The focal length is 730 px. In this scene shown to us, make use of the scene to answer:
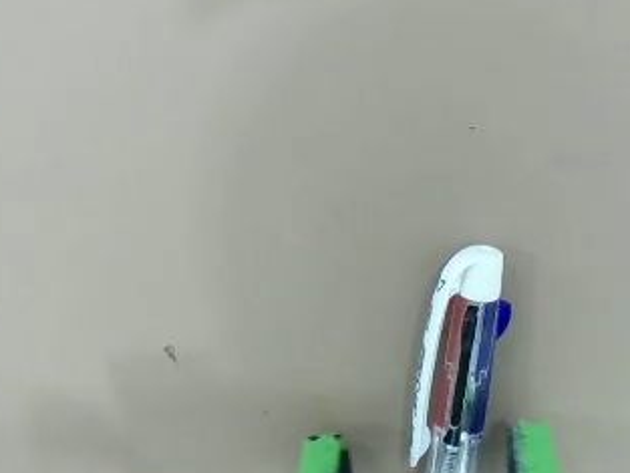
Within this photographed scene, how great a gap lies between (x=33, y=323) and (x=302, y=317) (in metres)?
0.059

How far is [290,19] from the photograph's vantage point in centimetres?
11.8

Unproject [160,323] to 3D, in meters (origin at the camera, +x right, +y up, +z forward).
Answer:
(-0.031, -0.017, 0.144)

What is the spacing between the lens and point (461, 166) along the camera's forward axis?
12.4 centimetres

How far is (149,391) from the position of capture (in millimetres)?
152

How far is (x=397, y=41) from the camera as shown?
11.7 centimetres

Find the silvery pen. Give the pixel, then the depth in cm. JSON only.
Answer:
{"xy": [451, 421], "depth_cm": 13.8}

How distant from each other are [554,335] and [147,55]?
92mm

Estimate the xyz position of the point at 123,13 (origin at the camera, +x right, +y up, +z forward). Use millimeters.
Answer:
(-34, 39, 120)

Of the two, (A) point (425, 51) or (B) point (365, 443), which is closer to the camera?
(A) point (425, 51)

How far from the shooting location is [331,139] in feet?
0.411

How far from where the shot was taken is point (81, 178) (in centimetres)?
13.4

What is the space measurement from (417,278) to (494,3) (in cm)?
5.2

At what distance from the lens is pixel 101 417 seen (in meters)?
0.156

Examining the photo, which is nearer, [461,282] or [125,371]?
[461,282]

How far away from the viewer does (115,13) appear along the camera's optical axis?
0.396 ft

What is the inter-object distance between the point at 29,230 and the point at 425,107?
0.263ft

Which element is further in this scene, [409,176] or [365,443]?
[365,443]
